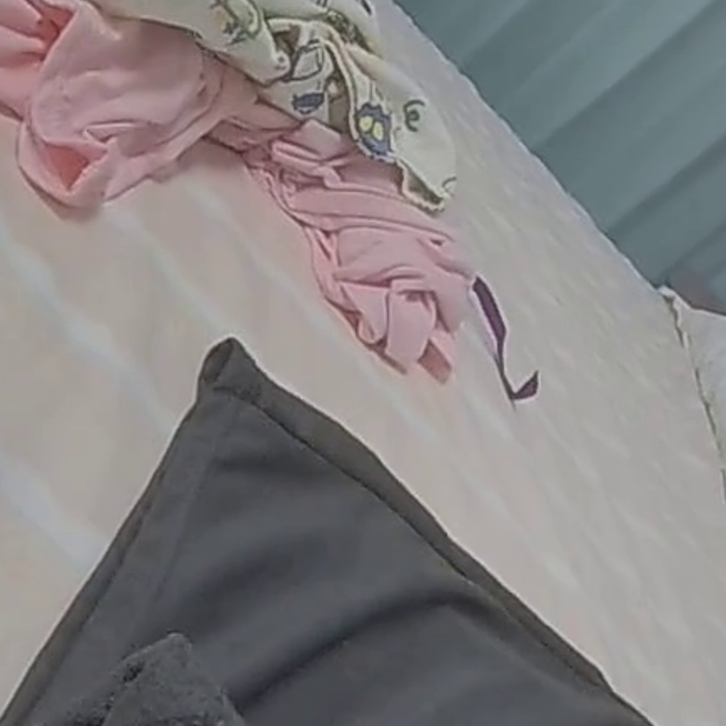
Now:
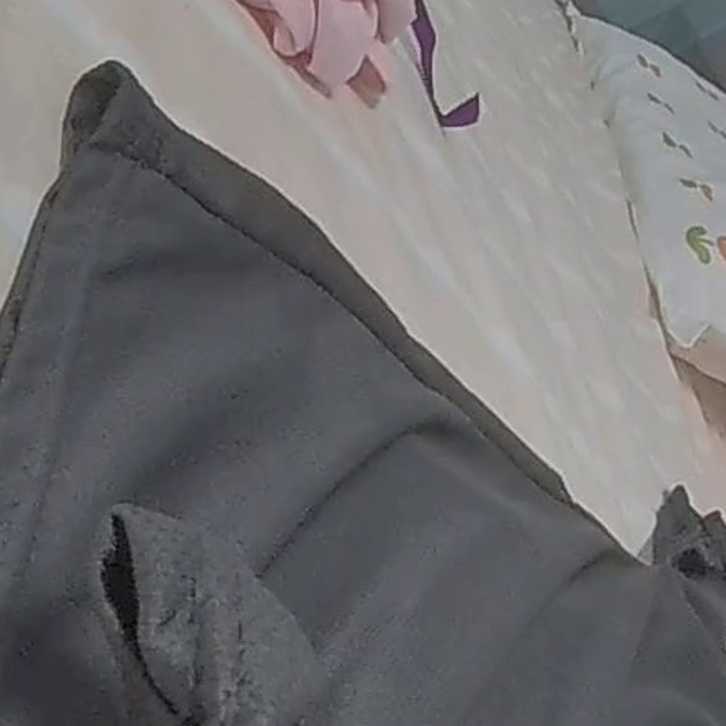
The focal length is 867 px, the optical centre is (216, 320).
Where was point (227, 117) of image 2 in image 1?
[316, 382]
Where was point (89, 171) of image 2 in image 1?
[212, 403]
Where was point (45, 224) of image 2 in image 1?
[184, 431]
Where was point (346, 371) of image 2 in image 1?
[389, 551]
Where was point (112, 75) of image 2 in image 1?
[230, 346]
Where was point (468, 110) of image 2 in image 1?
[531, 386]
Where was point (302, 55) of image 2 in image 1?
[380, 342]
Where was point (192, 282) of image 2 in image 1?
[277, 478]
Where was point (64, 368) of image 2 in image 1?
[187, 510]
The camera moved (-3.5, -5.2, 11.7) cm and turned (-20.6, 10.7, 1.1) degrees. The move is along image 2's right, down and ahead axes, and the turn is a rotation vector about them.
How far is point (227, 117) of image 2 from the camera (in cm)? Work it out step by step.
In image 1: (316, 382)
Lens distortion: small
With the camera's turn undone = (316, 382) rotated by (20.6, -10.7, -1.1) degrees = (151, 62)
Disparity in x = 151 - 227 = -76 px
Pixels from centre = 151 - 216 = -65 px
Depth = (focal length × move right - pixels from centre × move ahead) / disparity = (867 × (-3.5) - (-65) × 11.7) / (-76) = (-3034.5 - (-760.5)) / (-76) = -2274 / (-76) = 29.9 cm
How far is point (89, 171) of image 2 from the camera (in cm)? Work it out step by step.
In image 1: (212, 403)
Lens distortion: small
With the camera's turn undone = (212, 403) rotated by (20.6, -10.7, -1.1) degrees = (42, 85)
Disparity in y = 85 - 171 = -86 px
Pixels from centre = 85 - 320 = -235 px
Depth = (focal length × move down - pixels from centre × move ahead) / disparity = (867 × (-5.2) - (-235) × 11.7) / (-86) = (-4508.4 - (-2749.5)) / (-86) = -1758.9 / (-86) = 20.5 cm
